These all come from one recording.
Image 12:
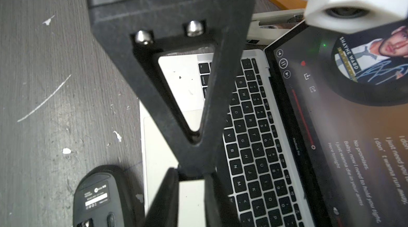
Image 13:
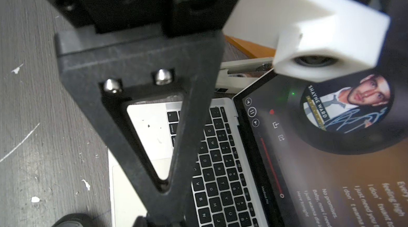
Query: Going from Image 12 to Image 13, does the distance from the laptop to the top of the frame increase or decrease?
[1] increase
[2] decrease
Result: 1
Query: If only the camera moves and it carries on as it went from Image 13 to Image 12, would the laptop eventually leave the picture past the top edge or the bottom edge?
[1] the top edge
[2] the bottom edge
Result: 1
